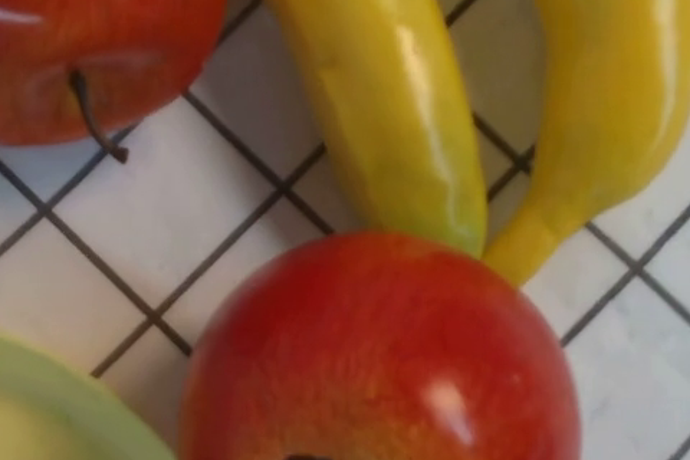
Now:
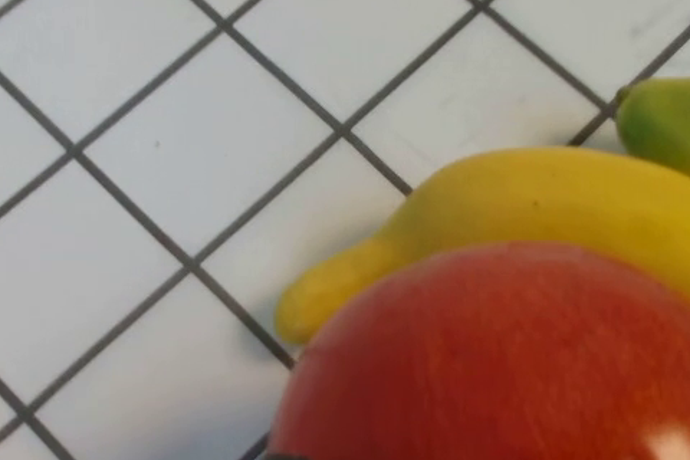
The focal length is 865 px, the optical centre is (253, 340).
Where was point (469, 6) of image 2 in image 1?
out of view
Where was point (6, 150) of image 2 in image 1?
out of view
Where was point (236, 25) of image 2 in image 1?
out of view
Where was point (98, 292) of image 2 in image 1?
out of view
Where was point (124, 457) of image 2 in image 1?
out of view
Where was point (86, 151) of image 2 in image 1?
out of view
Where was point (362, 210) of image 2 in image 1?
out of view
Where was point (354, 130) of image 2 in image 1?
out of view
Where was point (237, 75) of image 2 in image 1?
out of view
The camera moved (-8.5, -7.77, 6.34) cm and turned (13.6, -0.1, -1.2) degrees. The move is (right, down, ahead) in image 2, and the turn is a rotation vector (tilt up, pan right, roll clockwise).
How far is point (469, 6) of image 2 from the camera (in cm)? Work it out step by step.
Same point in image 1: out of view, so can't triangulate
Depth by eye ≈ 21.1 cm
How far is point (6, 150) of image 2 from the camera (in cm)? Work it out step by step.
Same point in image 1: out of view, so can't triangulate
Depth by eye ≈ 20.5 cm
